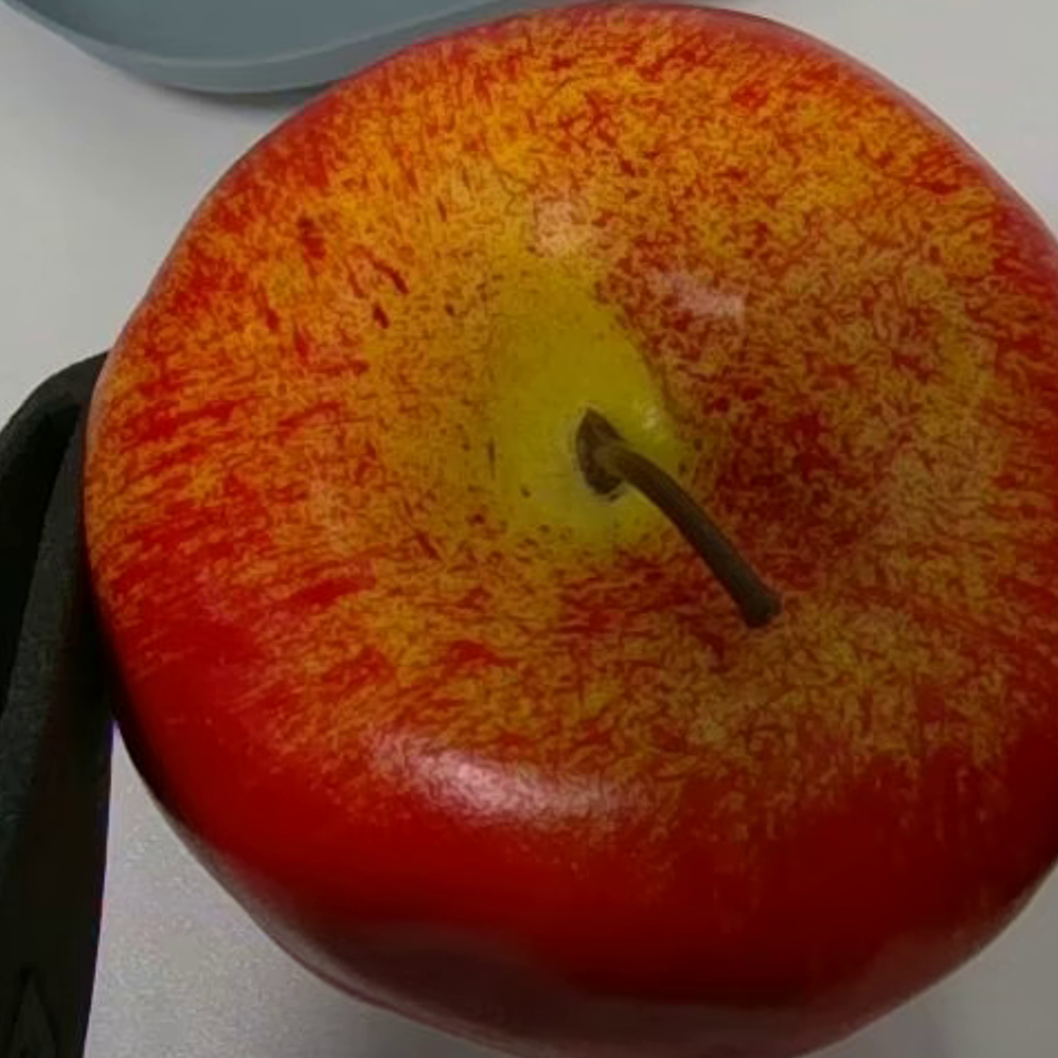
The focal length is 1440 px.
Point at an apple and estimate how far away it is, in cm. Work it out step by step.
Pixel: (619, 527)
Opposite edges: (240, 902), (1002, 183)
Size in the image = √((1002 - 240)² + (902 - 183)²) = 1048 px
Real size ≈ 7.1 cm
Depth = focal length × real size / size in the image = 1440 × 7.1 / 1048 = 9.8 cm
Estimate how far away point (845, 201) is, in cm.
9.7
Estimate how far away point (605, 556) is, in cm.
8.9
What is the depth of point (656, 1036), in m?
0.087
